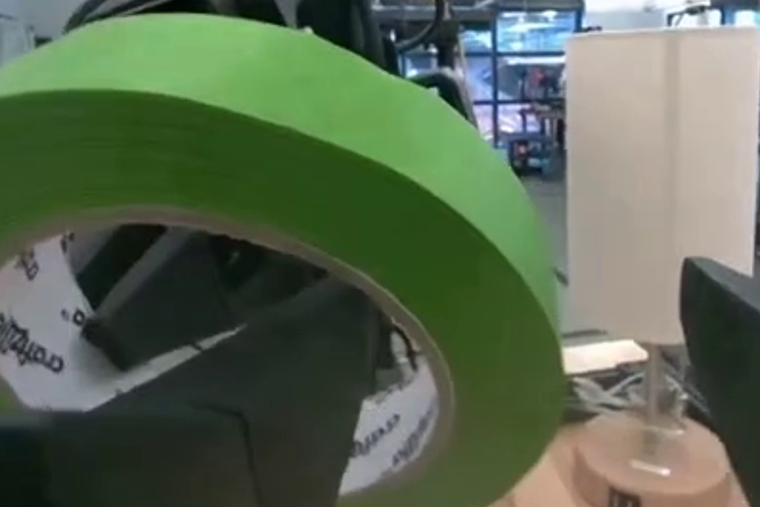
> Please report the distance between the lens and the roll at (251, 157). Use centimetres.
7.9
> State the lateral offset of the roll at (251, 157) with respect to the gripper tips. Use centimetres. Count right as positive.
-3.9
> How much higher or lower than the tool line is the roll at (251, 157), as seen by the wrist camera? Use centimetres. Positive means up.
+3.0
